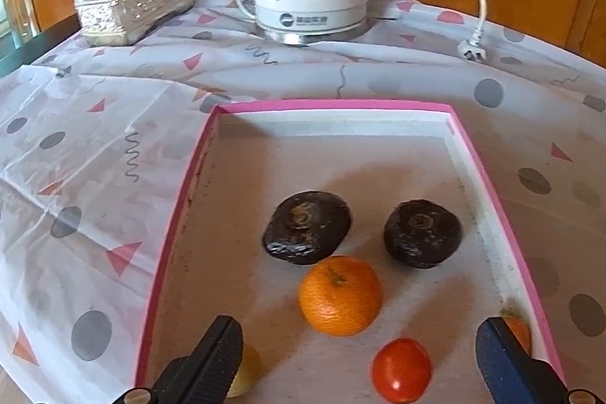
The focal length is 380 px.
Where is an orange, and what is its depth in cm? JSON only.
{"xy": [338, 290], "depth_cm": 16.4}
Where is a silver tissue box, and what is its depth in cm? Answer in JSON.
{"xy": [132, 0], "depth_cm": 40.0}
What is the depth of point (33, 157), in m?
0.27
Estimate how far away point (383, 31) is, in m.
0.46
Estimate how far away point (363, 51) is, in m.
0.39
